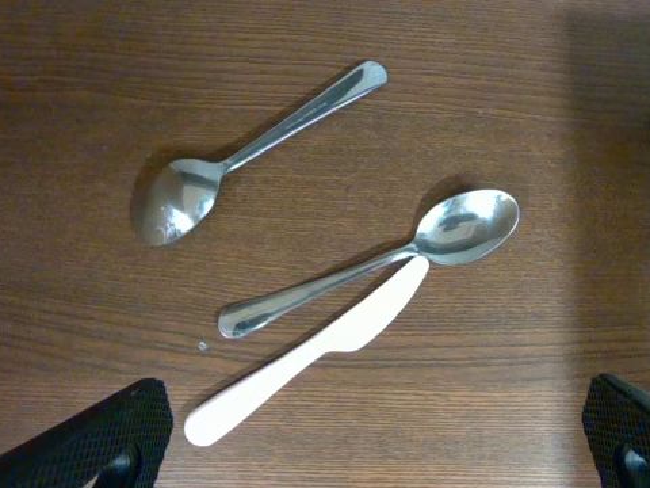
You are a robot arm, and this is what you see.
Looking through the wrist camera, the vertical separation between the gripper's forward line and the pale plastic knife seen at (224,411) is 13.3 centimetres down.
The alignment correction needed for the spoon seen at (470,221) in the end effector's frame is 5.7 centimetres right and 3.7 centimetres down.
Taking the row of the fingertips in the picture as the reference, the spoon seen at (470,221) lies above it.
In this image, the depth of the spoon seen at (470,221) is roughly 27.8 centimetres.
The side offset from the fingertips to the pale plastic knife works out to 9.4 centimetres left.
